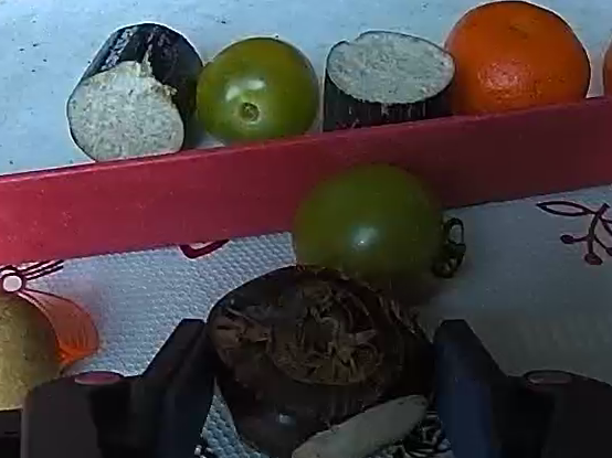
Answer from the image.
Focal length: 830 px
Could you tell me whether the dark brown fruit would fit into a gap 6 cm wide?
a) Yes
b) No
a)
